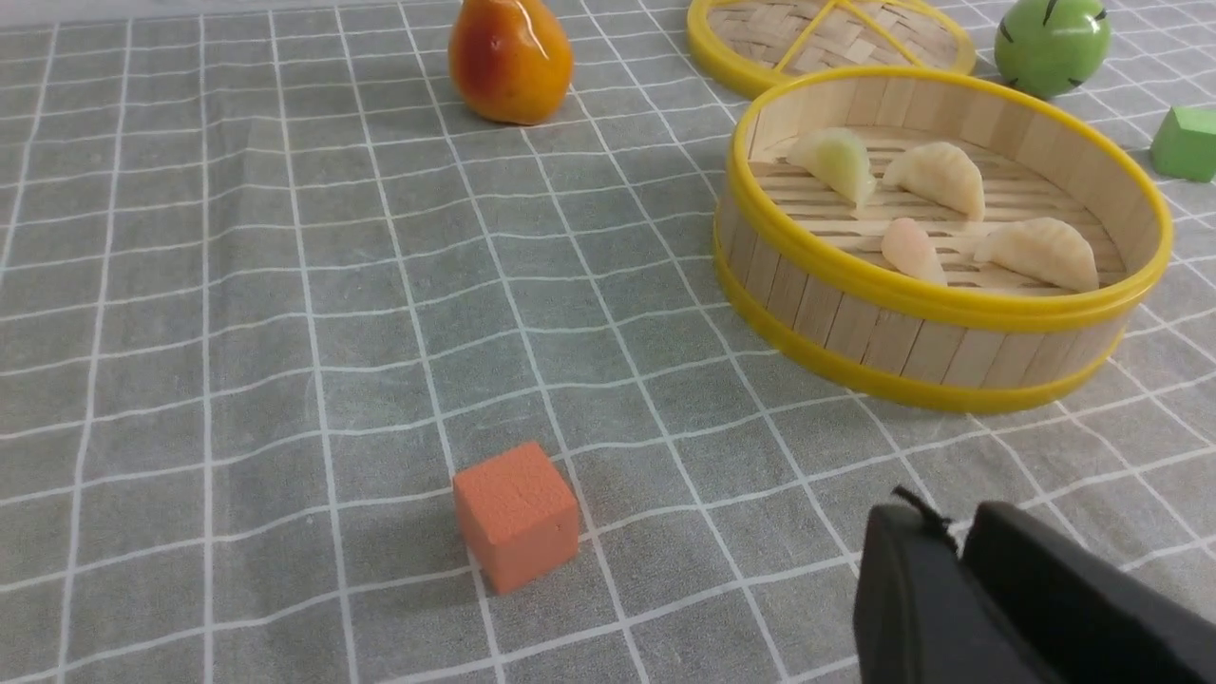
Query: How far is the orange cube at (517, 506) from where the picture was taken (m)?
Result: Approximately 0.310 m.
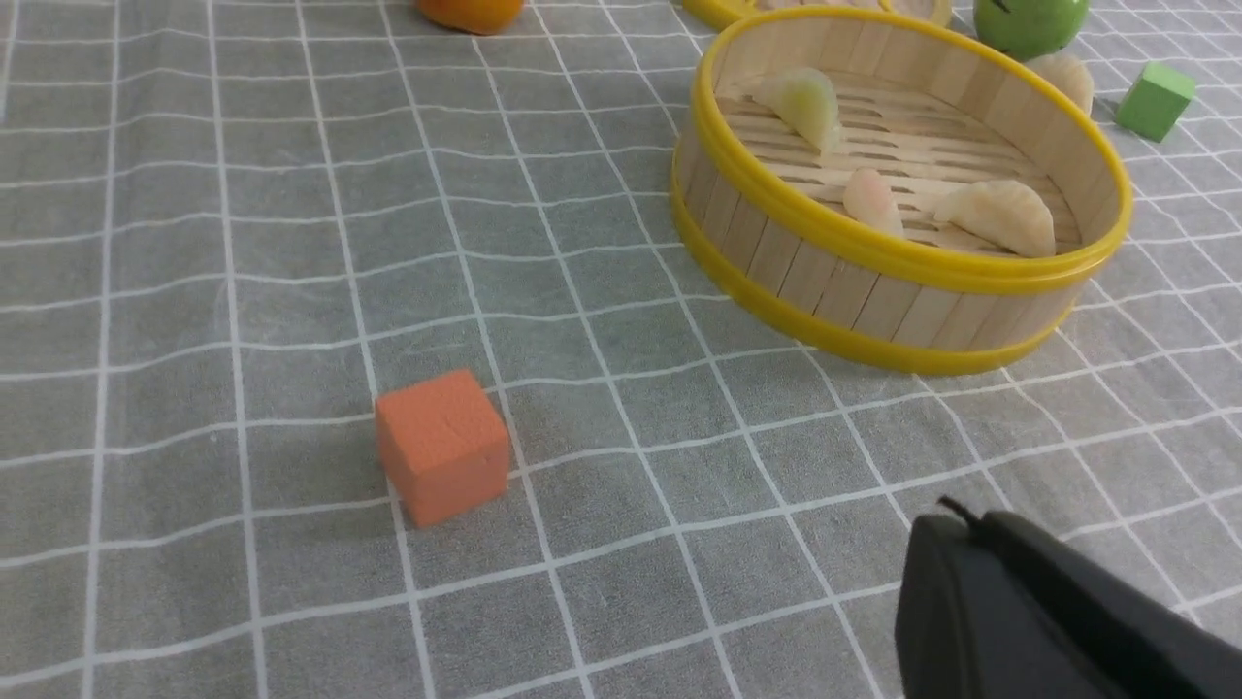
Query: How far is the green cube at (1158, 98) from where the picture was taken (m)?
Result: Approximately 0.629 m.
